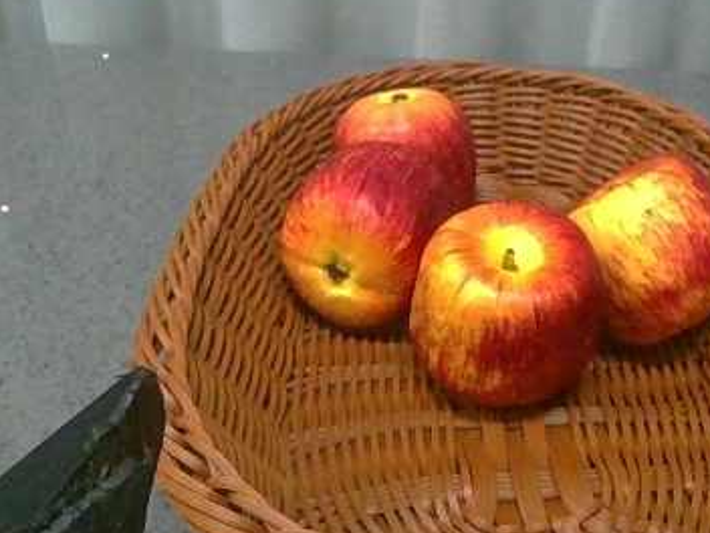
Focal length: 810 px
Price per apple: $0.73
Please tell me the depth of pixel (x=462, y=479) as seen from the camera. Use inches.
10.6 in
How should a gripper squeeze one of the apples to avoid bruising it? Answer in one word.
Gently
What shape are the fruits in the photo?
They are roundish, with slightly flattened ends.
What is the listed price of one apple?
One apple is listed at $0.73.
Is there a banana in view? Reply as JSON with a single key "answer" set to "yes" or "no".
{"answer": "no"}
